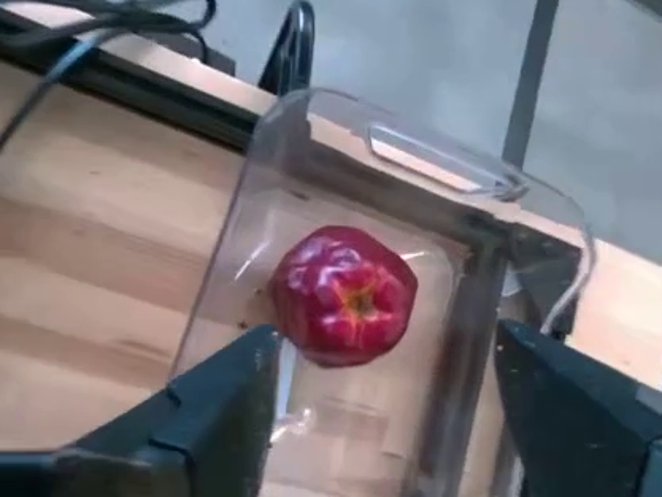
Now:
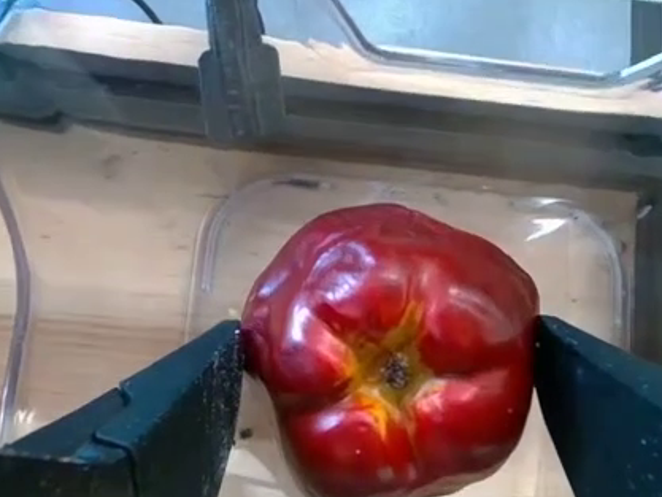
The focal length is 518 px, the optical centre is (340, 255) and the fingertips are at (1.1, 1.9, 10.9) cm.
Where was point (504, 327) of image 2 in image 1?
[405, 296]
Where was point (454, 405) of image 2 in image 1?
[382, 321]
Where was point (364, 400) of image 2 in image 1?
[347, 314]
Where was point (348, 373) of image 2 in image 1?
[343, 302]
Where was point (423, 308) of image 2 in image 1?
[378, 282]
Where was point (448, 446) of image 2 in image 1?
[376, 337]
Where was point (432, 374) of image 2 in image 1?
[375, 308]
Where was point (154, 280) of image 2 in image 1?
[198, 225]
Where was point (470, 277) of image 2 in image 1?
[396, 273]
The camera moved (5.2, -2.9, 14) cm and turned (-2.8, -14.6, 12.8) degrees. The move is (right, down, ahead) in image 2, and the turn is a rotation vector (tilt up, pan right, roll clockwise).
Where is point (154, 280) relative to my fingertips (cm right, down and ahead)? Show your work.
Same point in image 1: (198, 225)
Lens distortion: small
Corrected for the turn = (198, 225) rotated by (2.8, 14.6, -12.8) degrees = (326, 218)
Disparity in x = 326 − 154 = 172 px
Pixels from centre = 326 − 340 = -14 px
Depth = (focal length × move right − pixels from centre × move ahead) / disparity = (518 × 5.2 − (-14) × 14) / 172 = (2693.6 − (-196)) / 172 = 2889.6 / 172 = 16.8 cm
Right of the camera = (x − centre x) × depth / focal length = (154 − 340) × 16.8 / 518 = -6.0 cm
Down from the camera = (y − centre y) × depth / focal length = (280 − 255) × 16.8 / 518 = 0.8 cm
From the fingertips = (right, down, depth) − fingertips = (-6.0, 0.8, 16.8) − (1.1, 1.9, 10.9) = (-7.1, -1.1, 5.9) cm
Would the fingertips close on that exact spot? no
